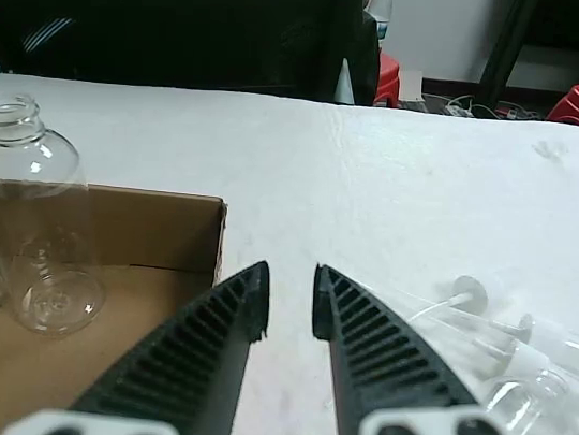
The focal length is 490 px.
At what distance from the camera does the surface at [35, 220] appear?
approx. 22.3 cm
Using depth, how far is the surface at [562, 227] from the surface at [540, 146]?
approx. 11.9 cm
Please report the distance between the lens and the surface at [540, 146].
approx. 46.3 cm
